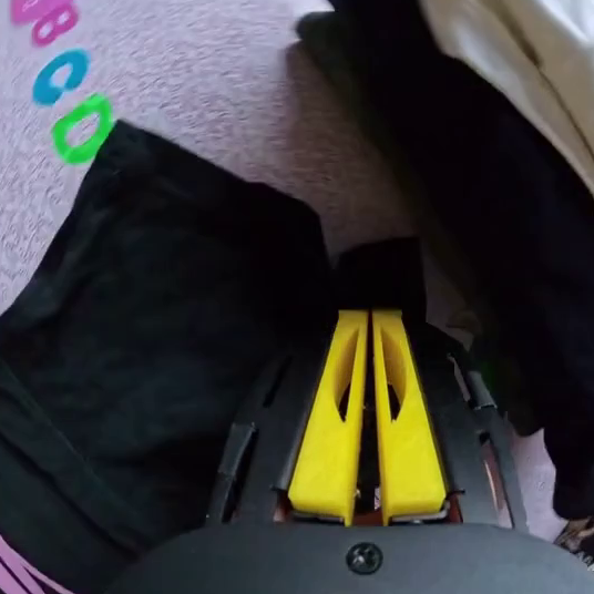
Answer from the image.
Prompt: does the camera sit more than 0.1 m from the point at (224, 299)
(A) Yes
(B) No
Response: (A) Yes

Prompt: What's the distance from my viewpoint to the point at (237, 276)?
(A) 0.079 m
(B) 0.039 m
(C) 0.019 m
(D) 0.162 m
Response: (D) 0.162 m

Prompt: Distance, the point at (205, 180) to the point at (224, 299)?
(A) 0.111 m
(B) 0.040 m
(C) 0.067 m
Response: (C) 0.067 m

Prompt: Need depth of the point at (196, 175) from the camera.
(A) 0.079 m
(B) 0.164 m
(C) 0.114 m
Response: (B) 0.164 m

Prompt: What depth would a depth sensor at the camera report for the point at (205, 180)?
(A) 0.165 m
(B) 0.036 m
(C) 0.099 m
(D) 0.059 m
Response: (A) 0.165 m

